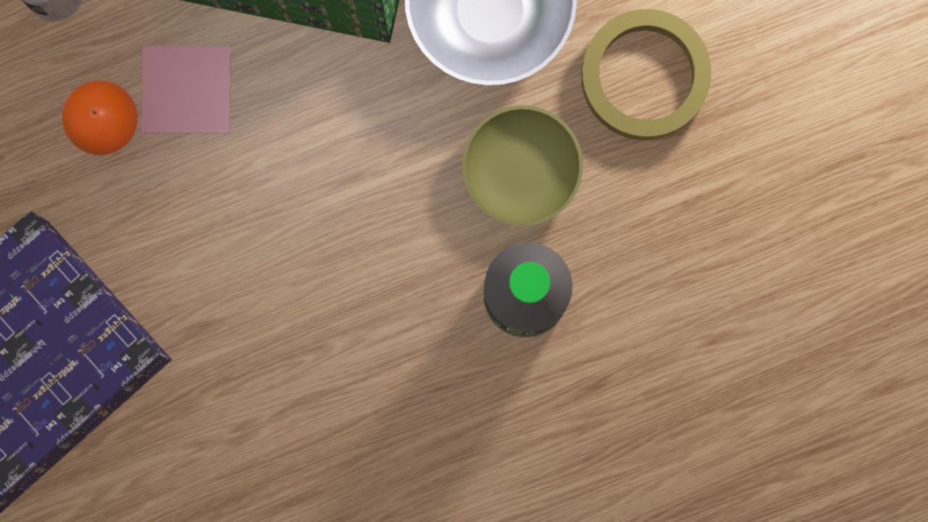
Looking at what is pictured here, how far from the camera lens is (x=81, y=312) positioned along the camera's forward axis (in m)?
1.862

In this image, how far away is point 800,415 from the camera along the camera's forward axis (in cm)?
193.9

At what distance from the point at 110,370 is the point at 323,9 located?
1.055 feet

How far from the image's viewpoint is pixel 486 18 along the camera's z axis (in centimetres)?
196.3

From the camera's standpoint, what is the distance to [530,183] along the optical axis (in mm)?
1951

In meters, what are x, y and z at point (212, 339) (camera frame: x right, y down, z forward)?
(-0.201, 0.063, 1.945)

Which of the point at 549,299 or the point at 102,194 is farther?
the point at 102,194

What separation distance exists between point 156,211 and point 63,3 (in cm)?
18.1

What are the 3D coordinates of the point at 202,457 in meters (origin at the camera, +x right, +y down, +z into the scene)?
(-0.208, 0.156, 1.936)

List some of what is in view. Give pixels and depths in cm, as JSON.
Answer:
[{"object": "tile", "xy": [185, 89], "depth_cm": 196.0}]

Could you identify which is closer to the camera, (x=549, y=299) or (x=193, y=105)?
(x=549, y=299)

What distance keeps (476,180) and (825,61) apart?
0.978ft

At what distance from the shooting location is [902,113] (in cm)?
196.0

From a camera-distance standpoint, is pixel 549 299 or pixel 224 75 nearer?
pixel 549 299

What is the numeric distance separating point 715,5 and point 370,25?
285mm

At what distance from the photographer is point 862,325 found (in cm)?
194.5

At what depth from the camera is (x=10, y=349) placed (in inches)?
73.19

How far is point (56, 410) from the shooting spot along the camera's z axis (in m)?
1.855
